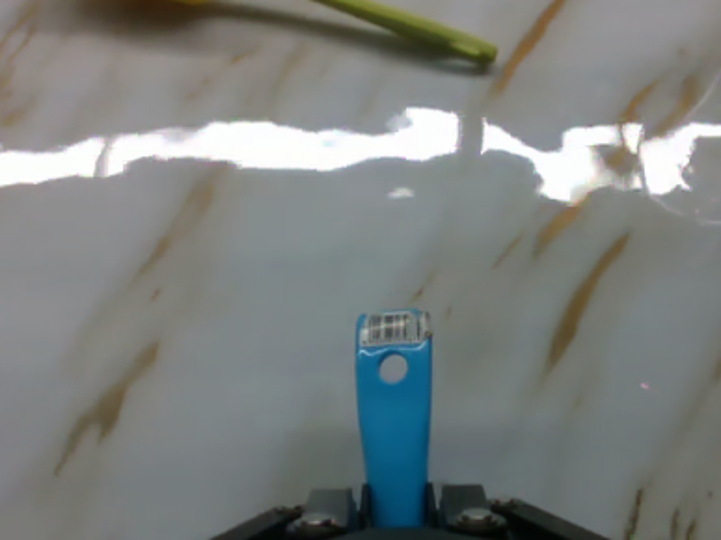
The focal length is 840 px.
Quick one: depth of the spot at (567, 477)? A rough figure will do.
12 inches

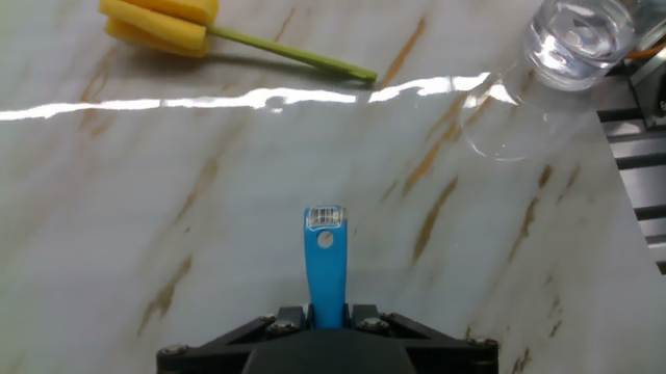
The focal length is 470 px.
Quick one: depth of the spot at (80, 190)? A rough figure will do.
12 inches

